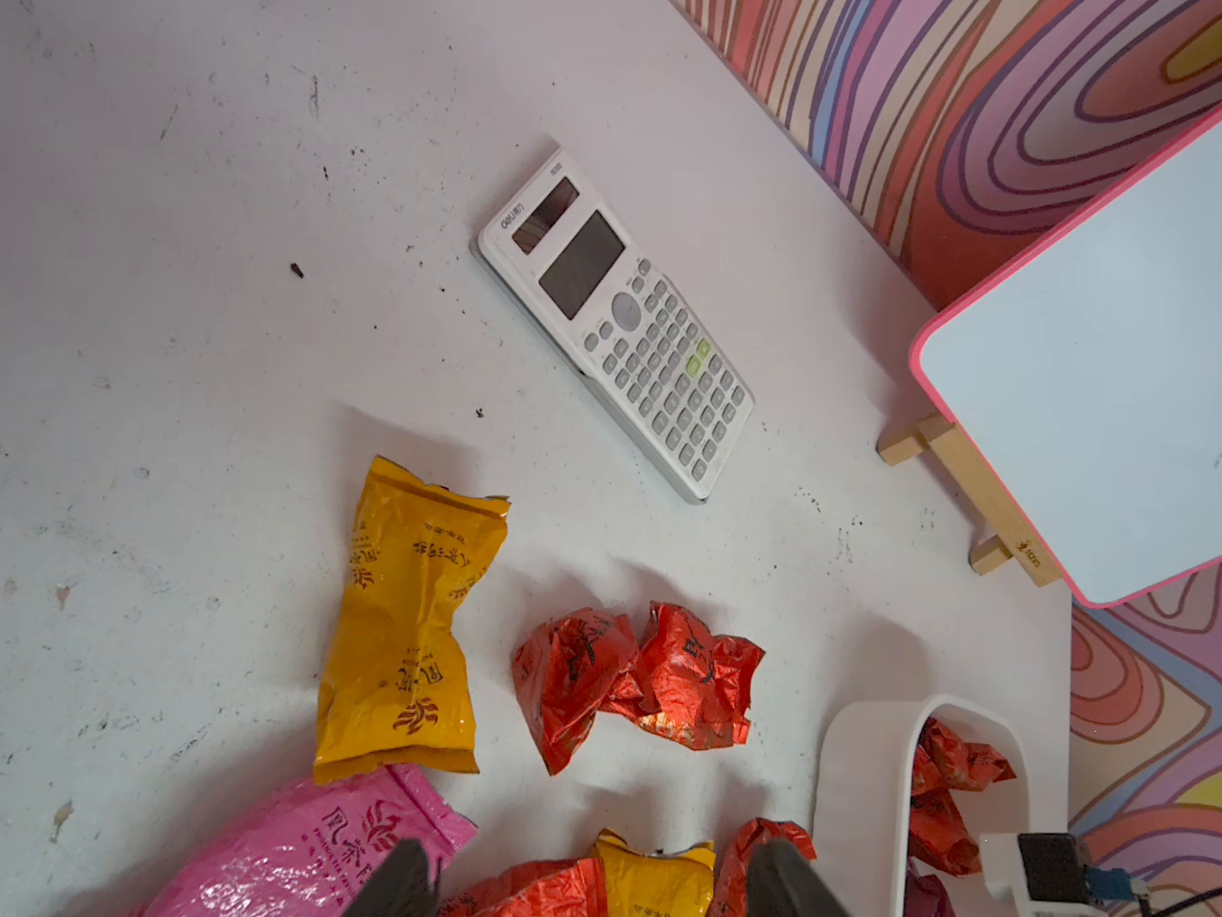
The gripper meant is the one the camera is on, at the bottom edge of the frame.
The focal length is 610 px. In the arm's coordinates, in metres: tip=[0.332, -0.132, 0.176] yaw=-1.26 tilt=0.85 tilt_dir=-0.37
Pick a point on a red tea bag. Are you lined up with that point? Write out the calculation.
Red tea bag: pixel (577, 651)
Going straight down, the gripper lands at: (364, 754)
Offset right in the picture ≈ 0.089 m
Offset up in the picture ≈ 0.028 m
Picture right, in the arm's axes = (cos(yaw), sin(yaw)) = (cos(-1.26), sin(-1.26)) = (0.306, -0.952)
Picture up, in the arm's axes = (-sin(yaw), cos(yaw)) = (0.952, 0.306)
Move = offset right × picture right + offset up × picture up = 0.089 × (0.306, -0.952) + 0.028 × (0.952, 0.306) = (0.054, -0.076) m
Goal = tip + move = (0.332, -0.132) + (0.054, -0.076) = (0.386, -0.208) m
Length of the move = √(0.054² + (-0.076)²) = 0.093 m
Lined up (within 0.02 m)? 0.093 ≥ 0.02, so no
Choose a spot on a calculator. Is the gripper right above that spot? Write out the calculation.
Calculator: pixel (559, 245)
Going straight down, the gripper lands at: (364, 754)
Offset right in the picture ≈ 0.087 m
Offset up in the picture ≈ 0.209 m
Picture right, in the arm's axes = (cos(yaw), sin(yaw)) = (cos(-1.26), sin(-1.26)) = (0.306, -0.952)
Picture up, in the arm's axes = (-sin(yaw), cos(yaw)) = (0.952, 0.306)
Move = offset right × picture right + offset up × picture up = 0.087 × (0.306, -0.952) + 0.209 × (0.952, 0.306) = (0.226, -0.019) m
Goal = tip + move = (0.332, -0.132) + (0.226, -0.019) = (0.558, -0.151) m
Length of the move = √(0.226² + (-0.019)²) = 0.227 m
Lined up (within 0.02 m)? 0.227 ≥ 0.02, so no
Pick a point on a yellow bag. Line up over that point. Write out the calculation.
Yellow bag: pixel (426, 535)
Going straight down, the gripper lands at: (364, 754)
Offset right in the picture ≈ 0.016 m
Offset up in the picture ≈ 0.067 m
Picture right, in the arm's axes = (cos(yaw), sin(yaw)) = (cos(-1.26), sin(-1.26)) = (0.306, -0.952)
Picture up, in the arm's axes = (-sin(yaw), cos(yaw)) = (0.952, 0.306)
Move = offset right × picture right + offset up × picture up = 0.016 × (0.306, -0.952) + 0.067 × (0.952, 0.306) = (0.069, 0.005) m
Goal = tip + move = (0.332, -0.132) + (0.069, 0.005) = (0.401, -0.127) m
Length of the move = √(0.069² + 0.005²) = 0.069 m
Lined up before the move (within 0.02 m)? 0.069 ≥ 0.02, so no
